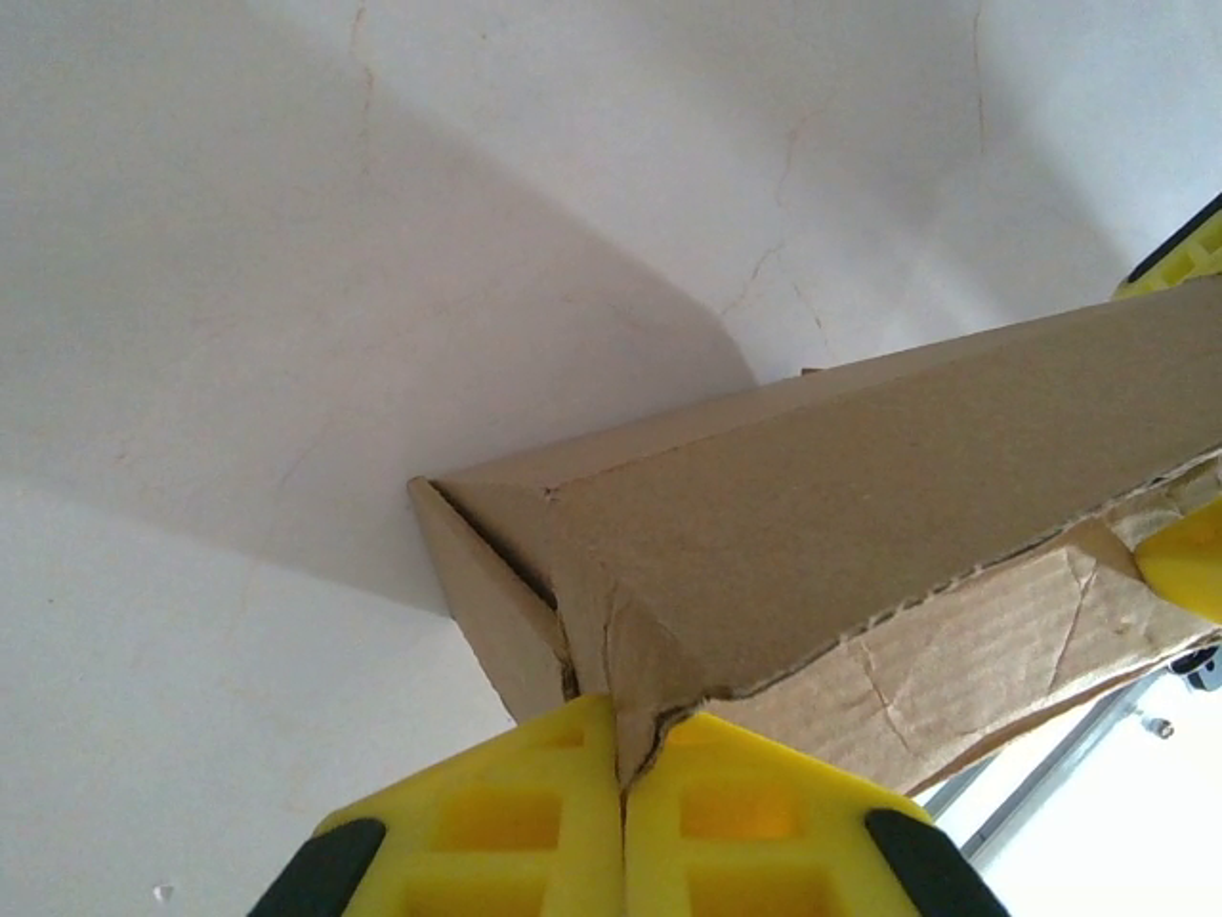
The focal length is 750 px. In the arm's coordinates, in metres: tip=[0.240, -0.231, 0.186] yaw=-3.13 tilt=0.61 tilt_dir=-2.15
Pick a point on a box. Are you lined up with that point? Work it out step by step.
Box: at (860, 518)
Where the gripper would land if lowered vertically: (442, 588)
Error right in the picture ≈ 0.016 m
Error up in the picture ≈ 0.027 m
Picture right, in the arm's axes = (cos(yaw), sin(yaw)) = (cos(-3.13), sin(-3.13)) = (-1.000, -0.012)
Picture up, in the arm's axes = (-sin(yaw), cos(yaw)) = (0.012, -1.000)
Move = error right * picture right + error up * picture up = 0.016 * (-1.000, -0.012) + 0.027 * (0.012, -1.000) = (-0.016, -0.027) m
Target = tip + move = (0.240, -0.231) + (-0.016, -0.027) = (0.224, -0.258) m
Distance to move = sqrt((-0.016)^2 + (-0.027)^2) = 0.031 m
Lined up (within 0.02 m)? 0.031 >= 0.02, so no
